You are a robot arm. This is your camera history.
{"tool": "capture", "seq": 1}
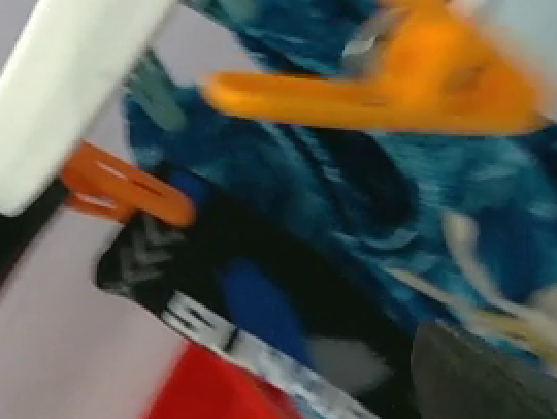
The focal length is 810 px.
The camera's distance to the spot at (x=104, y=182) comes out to 26.2 cm.
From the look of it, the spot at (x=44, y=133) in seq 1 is 19.7 cm from the camera.
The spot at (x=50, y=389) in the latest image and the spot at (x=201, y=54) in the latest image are 35.1 cm apart.
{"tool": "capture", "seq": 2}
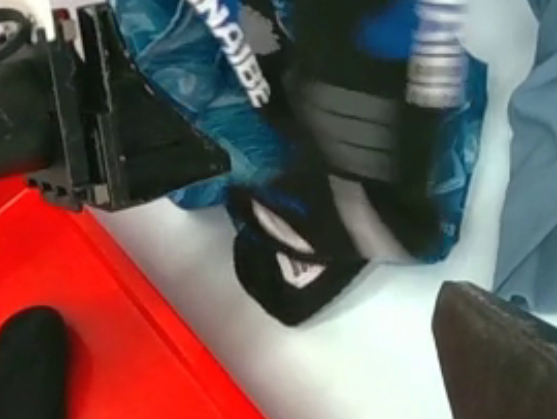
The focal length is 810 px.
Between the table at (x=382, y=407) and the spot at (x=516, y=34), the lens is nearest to the table at (x=382, y=407).
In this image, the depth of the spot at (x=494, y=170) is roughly 61.5 cm.
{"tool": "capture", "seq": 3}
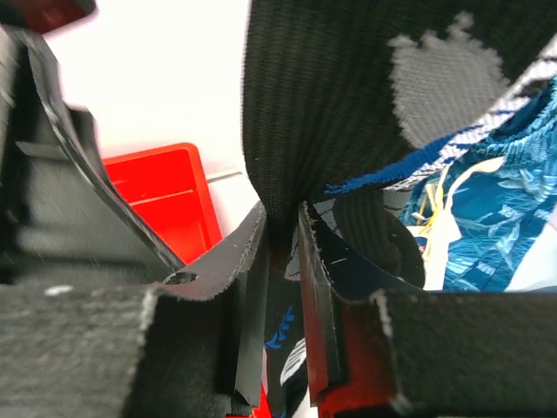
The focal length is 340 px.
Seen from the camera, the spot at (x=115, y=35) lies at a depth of 39.0 cm.
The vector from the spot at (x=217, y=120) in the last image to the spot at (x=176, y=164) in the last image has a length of 8.9 cm.
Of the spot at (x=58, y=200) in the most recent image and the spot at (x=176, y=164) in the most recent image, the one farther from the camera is the spot at (x=176, y=164) in the most recent image.
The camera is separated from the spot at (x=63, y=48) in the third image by 37.8 cm.
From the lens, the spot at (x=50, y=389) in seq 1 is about 76.7 cm away.
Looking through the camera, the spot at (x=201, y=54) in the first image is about 72.7 cm away.
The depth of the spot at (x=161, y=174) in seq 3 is 49.7 cm.
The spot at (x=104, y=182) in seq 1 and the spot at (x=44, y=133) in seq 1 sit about 6.5 cm from each other.
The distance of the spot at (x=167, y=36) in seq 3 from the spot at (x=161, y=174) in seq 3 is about 18.6 cm.
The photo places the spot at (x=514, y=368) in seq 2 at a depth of 11.7 cm.
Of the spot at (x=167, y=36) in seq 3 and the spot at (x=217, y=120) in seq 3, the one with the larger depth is the spot at (x=217, y=120) in seq 3.
